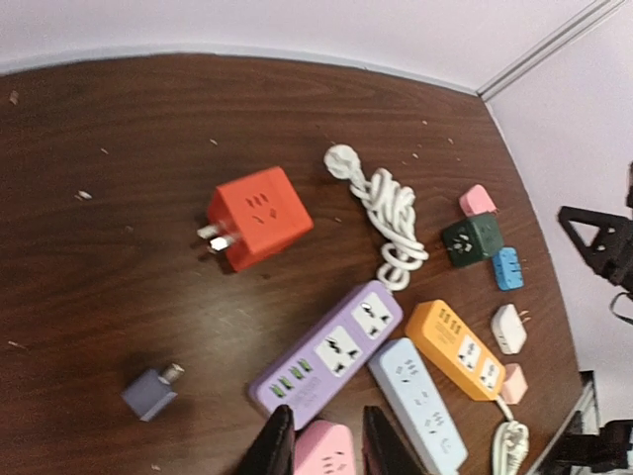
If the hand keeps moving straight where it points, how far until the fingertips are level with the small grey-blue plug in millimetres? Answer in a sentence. To be level with the small grey-blue plug, the gripper must still advance 75mm.
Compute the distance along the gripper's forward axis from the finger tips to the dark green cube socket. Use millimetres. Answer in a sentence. Projected onto the approach axis, the distance from the fingertips to the dark green cube socket comes to 291mm.
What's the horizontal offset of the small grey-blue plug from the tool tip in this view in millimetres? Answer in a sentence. The TCP must translate sideways to align with the small grey-blue plug, by 127mm to the left.
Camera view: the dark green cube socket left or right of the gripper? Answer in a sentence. In this image, the dark green cube socket sits on the gripper's right.
